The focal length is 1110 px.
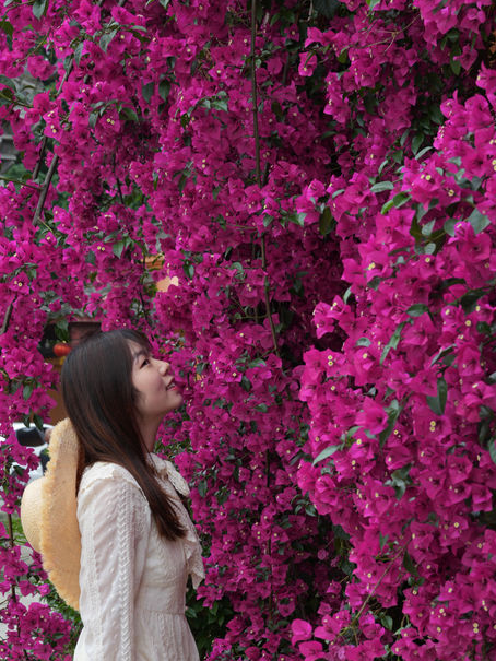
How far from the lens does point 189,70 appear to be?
2732 millimetres

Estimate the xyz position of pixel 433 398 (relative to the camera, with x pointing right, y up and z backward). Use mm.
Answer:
(256, -94, -1530)

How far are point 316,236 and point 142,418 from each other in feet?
2.51

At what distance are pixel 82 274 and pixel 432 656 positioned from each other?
185 centimetres

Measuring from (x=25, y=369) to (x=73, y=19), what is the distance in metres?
0.94

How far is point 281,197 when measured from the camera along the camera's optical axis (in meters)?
2.73

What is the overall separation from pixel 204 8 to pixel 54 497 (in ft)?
3.85

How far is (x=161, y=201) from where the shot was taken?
10.1 ft

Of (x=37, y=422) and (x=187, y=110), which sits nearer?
(x=187, y=110)

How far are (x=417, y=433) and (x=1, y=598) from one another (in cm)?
751

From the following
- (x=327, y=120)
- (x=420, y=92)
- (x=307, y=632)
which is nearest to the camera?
(x=307, y=632)

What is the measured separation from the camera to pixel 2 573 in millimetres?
3209

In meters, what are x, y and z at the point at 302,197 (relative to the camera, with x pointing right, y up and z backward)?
(0.12, 0.28, -2.37)

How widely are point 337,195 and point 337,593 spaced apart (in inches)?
43.8

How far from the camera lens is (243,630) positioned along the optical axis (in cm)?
318

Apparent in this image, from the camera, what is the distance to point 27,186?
3221 millimetres

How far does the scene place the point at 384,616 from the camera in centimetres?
224

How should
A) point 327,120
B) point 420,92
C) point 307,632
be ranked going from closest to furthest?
1. point 307,632
2. point 420,92
3. point 327,120

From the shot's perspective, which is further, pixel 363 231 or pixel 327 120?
pixel 327 120

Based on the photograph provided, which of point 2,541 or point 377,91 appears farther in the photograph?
point 2,541

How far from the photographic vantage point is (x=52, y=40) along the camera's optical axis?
2.88 meters

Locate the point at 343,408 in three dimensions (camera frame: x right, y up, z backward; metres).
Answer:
(0.15, -0.12, -1.76)

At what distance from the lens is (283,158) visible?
117 inches
